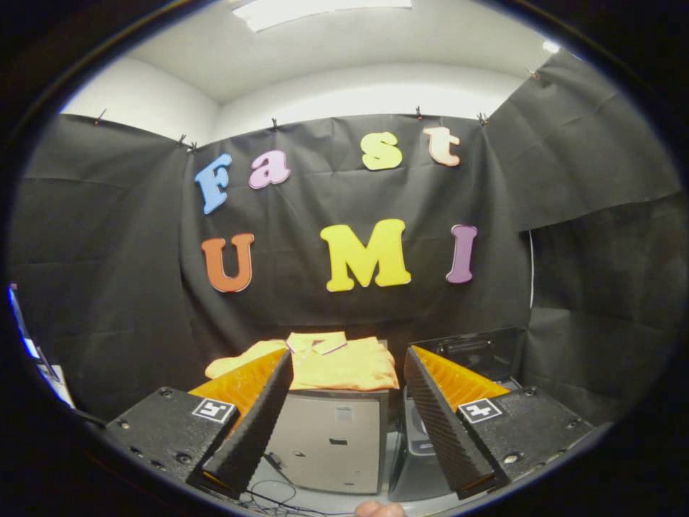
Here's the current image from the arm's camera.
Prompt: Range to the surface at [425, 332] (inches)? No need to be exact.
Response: 41 in

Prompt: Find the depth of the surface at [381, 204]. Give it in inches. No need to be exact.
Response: 41 in

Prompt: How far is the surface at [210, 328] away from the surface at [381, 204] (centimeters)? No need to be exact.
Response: 117 cm

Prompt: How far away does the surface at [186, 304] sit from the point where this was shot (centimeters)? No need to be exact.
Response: 108 cm

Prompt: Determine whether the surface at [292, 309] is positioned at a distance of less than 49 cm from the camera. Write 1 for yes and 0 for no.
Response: 0

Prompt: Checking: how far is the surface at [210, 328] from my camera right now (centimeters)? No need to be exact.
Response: 111 cm

